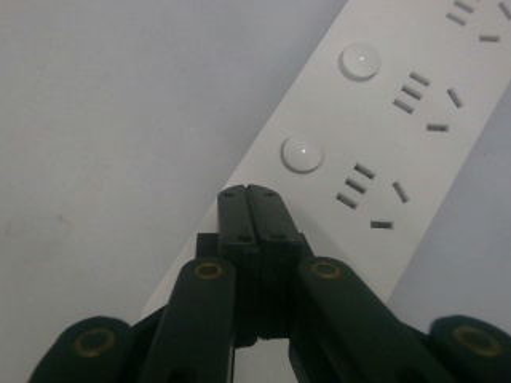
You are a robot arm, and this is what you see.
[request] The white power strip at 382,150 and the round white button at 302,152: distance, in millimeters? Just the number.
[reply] 29
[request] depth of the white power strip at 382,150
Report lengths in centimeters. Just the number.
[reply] 12.4
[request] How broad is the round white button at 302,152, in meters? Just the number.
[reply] 0.015
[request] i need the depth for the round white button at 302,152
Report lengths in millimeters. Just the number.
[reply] 123
